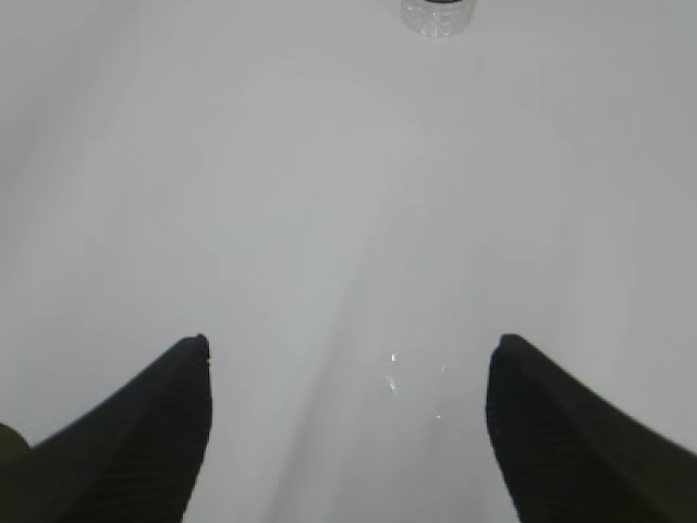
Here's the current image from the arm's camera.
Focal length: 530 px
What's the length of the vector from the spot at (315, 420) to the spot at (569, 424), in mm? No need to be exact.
250 mm
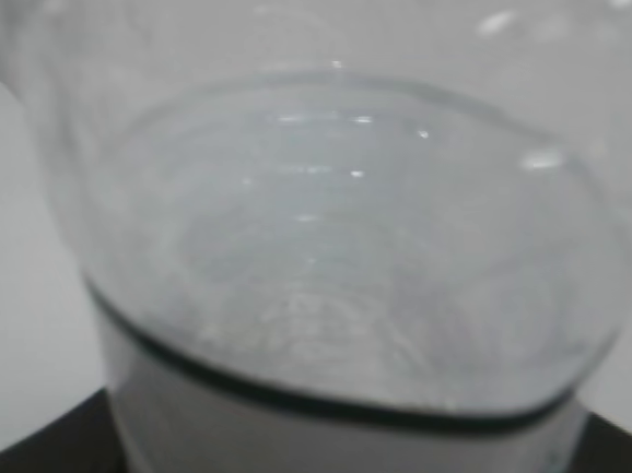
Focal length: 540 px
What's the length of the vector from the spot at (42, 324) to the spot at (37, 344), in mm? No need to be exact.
24 mm
